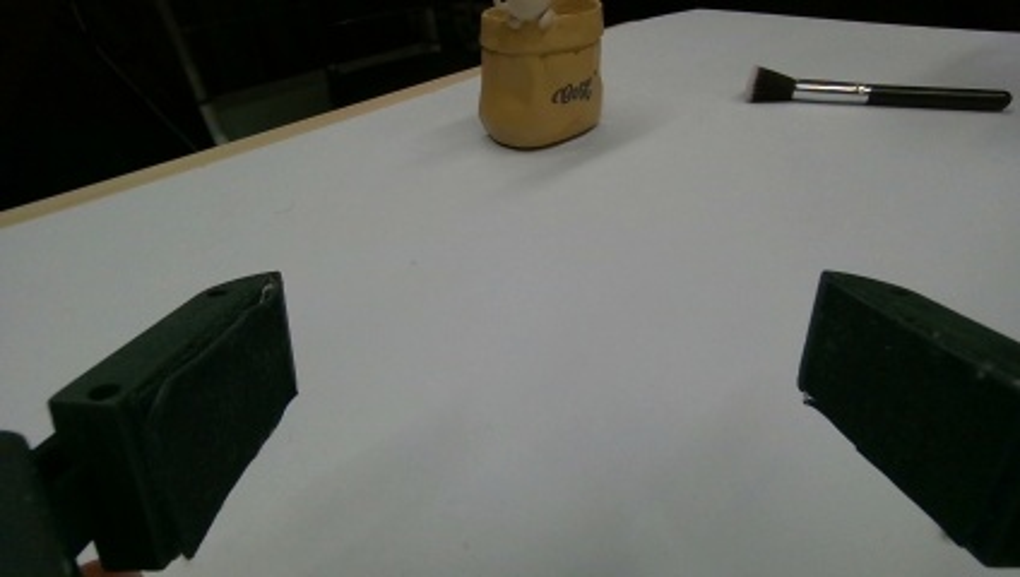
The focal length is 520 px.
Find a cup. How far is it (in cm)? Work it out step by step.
Location: (542, 73)
Endpoints: (482, 75), (600, 75)
Size in the image = 600 - 482 = 118 px
Actual size ~ 7.6 cm
Distance = focal length * actual size / size in the image = 520 * 7.6 / 118 = 33.5 cm
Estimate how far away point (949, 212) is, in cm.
24.6
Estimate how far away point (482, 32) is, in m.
0.325
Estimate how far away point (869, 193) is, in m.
0.265
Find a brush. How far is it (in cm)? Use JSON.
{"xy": [879, 92], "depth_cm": 34.5}
